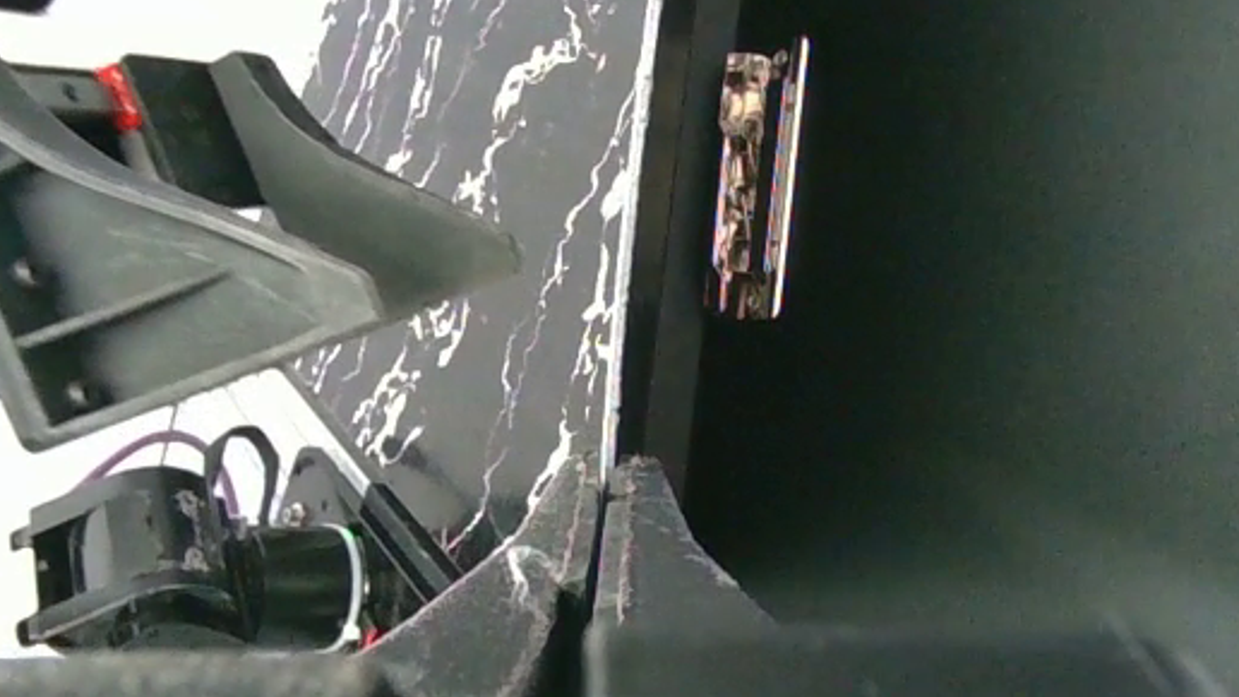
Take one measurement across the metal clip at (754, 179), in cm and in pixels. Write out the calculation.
Actual size: about 9.5 cm
Edges: (741, 319), (767, 56)
Apparent size = sqrt((767 - 741)^2 + (319 - 56)^2) = 264 px
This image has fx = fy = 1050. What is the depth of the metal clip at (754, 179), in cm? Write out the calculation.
Distance from the camera = focal length * actual size / apparent size = 1050 * 9.5 / 264 = 37.8 cm
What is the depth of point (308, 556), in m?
0.50
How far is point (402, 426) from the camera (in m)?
0.53
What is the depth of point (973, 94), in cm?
31.0
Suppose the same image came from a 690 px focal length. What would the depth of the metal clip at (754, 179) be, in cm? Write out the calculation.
Distance from the camera = focal length * actual size / apparent size = 690 * 9.5 / 264 = 24.8 cm
